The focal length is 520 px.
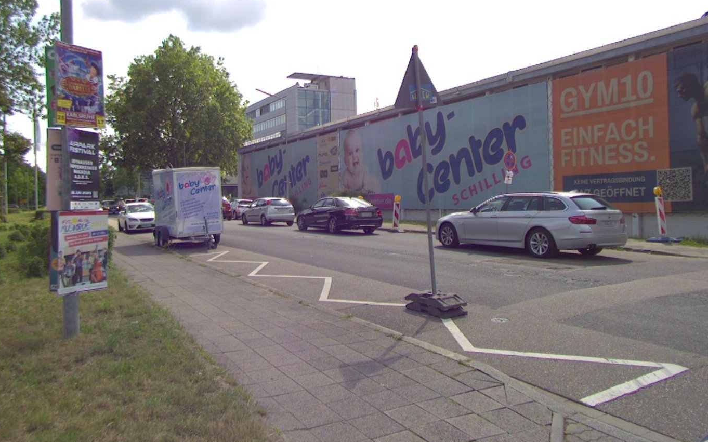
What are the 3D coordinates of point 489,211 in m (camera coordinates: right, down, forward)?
(3.36, -0.24, 13.47)

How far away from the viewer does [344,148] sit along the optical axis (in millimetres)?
40323

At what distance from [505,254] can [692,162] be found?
40.9 ft

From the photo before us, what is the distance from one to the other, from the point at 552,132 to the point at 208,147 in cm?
4574

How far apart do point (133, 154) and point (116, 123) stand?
5.29m

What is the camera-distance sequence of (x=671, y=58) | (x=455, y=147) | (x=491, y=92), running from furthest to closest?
1. (x=455, y=147)
2. (x=491, y=92)
3. (x=671, y=58)

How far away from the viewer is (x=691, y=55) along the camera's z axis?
20.3 meters

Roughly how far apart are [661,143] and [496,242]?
12.2 meters

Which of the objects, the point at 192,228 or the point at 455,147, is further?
the point at 455,147

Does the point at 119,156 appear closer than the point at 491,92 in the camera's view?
No

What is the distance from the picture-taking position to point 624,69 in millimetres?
22361

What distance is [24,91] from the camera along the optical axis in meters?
33.5

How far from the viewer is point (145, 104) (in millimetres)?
56382

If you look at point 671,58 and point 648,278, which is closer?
point 648,278

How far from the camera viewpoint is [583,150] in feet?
78.9

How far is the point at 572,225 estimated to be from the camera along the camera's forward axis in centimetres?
1156

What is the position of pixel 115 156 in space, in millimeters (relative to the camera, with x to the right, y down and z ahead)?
(-32136, -8392, 66083)

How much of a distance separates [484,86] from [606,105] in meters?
6.64

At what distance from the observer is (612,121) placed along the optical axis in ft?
75.2

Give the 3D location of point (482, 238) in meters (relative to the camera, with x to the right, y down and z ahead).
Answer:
(3.22, 0.40, 13.65)

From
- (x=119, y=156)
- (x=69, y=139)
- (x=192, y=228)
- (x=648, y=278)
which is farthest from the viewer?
(x=119, y=156)

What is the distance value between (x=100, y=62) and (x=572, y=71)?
23564mm

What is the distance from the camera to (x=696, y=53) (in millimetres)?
20181
